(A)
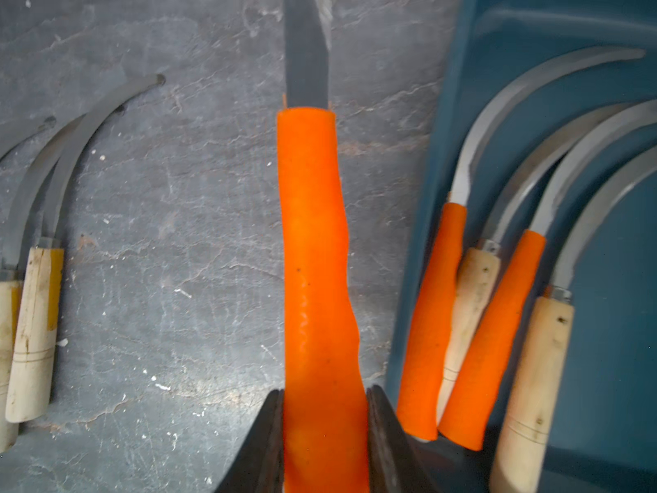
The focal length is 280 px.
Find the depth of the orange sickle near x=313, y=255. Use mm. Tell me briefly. About 73 mm from the camera.
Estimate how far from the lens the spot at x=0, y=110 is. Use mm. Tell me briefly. Somewhere near 248 mm.
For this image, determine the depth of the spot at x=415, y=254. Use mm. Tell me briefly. Roughly 142 mm.
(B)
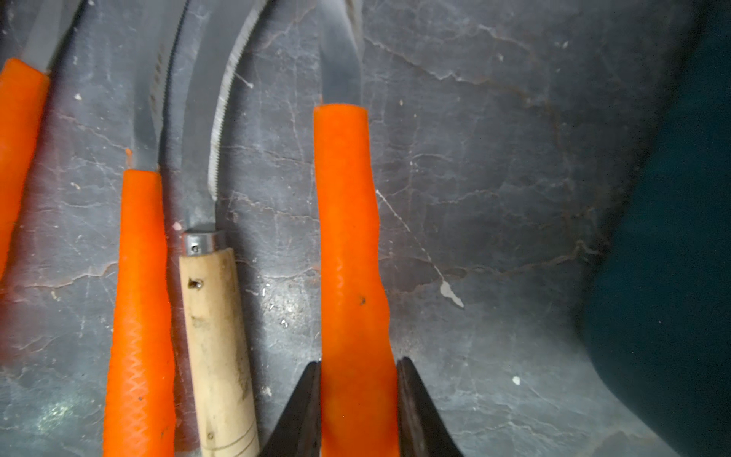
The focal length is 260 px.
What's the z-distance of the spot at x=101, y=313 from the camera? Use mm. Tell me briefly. 127 mm from the camera.
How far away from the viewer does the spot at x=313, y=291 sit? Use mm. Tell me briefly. Somewhere near 124 mm.
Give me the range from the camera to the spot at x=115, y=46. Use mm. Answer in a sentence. It's about 111 mm away.
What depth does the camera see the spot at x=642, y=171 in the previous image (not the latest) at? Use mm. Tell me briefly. 193 mm, roughly.
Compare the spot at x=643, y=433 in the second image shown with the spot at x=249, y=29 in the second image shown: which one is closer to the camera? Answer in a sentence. That would be the spot at x=249, y=29 in the second image shown.
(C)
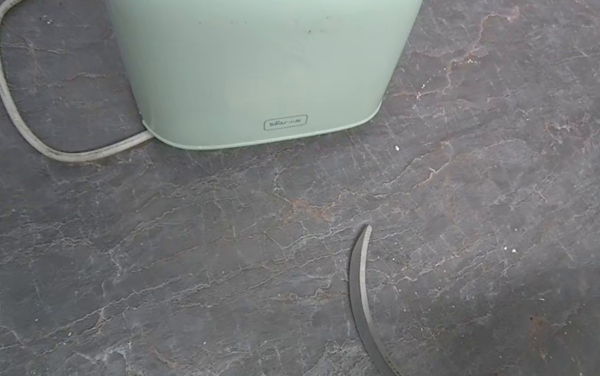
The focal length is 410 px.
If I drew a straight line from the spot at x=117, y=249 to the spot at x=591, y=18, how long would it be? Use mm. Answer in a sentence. That's roughly 675 mm.
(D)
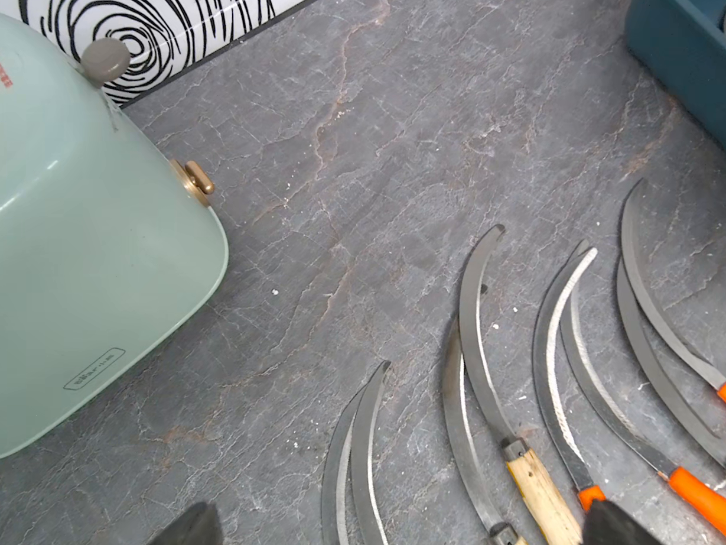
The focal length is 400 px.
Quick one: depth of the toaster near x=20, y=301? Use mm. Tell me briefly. Maybe 211 mm.
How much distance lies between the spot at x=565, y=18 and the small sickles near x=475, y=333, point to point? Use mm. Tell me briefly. Around 314 mm.
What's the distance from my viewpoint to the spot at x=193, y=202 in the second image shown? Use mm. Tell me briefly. Somewhere near 113 mm.
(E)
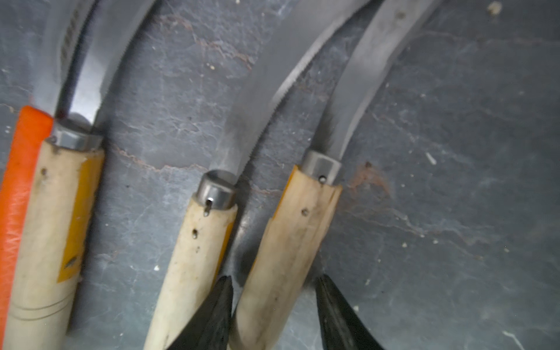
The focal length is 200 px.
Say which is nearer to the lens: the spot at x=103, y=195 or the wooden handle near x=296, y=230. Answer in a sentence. The nearer one is the wooden handle near x=296, y=230.
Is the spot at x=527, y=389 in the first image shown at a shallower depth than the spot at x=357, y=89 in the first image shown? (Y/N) Y
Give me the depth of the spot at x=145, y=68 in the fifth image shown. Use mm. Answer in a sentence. The spot at x=145, y=68 in the fifth image shown sits about 90 mm away.
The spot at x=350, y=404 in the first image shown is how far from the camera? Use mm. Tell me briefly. Approximately 75 mm.
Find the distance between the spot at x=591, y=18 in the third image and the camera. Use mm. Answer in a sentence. I'd estimate 574 mm.
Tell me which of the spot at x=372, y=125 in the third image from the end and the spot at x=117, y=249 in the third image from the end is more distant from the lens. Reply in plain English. The spot at x=372, y=125 in the third image from the end.
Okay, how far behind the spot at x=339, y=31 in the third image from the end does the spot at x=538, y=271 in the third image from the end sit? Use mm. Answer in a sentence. It's 84 mm farther away.
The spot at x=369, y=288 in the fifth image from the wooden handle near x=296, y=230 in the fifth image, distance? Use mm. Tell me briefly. About 52 mm apart.
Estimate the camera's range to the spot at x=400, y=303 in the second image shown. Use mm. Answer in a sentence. Its depth is about 124 mm.
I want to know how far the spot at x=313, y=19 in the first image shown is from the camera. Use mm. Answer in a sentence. I'd estimate 230 mm.
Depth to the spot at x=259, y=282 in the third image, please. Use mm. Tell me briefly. Estimated at 347 mm.
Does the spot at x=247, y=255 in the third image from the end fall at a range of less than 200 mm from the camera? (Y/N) N
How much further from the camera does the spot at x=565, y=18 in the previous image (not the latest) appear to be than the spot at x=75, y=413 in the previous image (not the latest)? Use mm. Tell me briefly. Around 68 mm, I think.
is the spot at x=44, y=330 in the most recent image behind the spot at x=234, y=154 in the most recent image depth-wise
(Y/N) Y
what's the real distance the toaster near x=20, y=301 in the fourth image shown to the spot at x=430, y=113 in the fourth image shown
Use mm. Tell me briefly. Around 316 mm, point to point.
